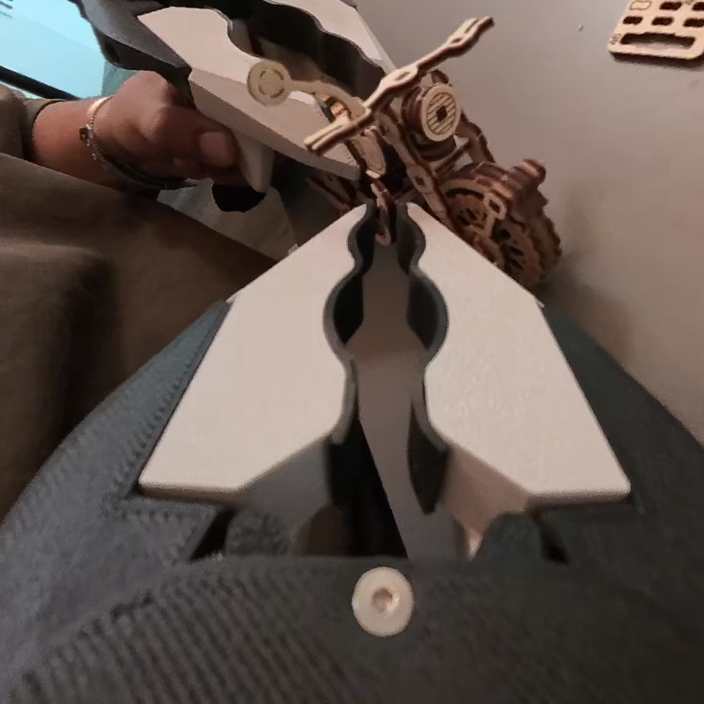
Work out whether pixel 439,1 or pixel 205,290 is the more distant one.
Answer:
pixel 205,290
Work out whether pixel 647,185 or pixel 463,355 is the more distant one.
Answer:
pixel 647,185
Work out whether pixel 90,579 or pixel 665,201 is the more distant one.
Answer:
pixel 665,201
